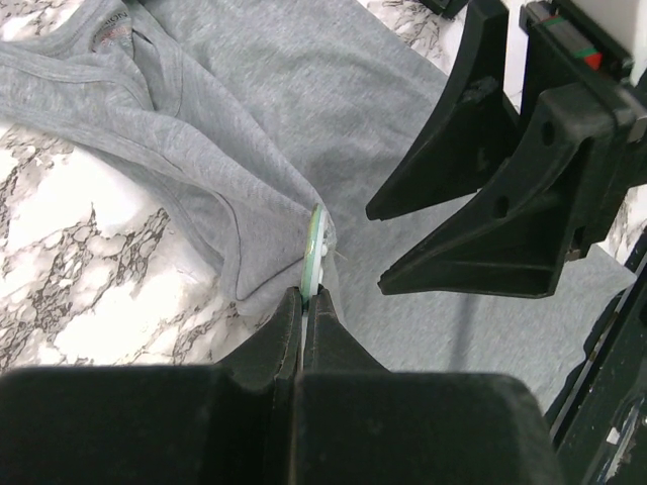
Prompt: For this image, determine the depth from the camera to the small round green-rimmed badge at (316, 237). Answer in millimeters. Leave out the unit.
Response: 139

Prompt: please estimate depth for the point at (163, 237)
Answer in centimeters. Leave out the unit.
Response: 29.1

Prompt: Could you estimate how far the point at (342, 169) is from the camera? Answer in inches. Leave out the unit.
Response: 12.9

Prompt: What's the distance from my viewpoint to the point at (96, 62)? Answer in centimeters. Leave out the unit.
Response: 26.1

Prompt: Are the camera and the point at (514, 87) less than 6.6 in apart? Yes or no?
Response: No

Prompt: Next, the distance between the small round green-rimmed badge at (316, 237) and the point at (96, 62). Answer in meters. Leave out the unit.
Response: 0.228

